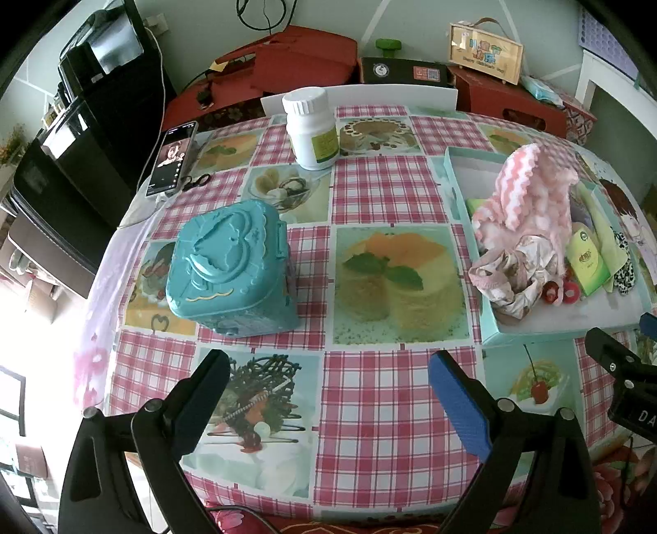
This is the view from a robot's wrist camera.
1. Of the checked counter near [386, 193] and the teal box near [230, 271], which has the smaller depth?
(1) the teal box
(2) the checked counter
1
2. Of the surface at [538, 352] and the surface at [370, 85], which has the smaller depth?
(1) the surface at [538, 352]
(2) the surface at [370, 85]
1
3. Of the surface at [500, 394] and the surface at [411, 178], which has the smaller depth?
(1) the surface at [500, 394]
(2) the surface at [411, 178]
1
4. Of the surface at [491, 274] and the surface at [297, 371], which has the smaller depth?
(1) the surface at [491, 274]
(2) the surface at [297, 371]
1
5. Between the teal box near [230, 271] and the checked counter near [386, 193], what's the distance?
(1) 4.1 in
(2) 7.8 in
2
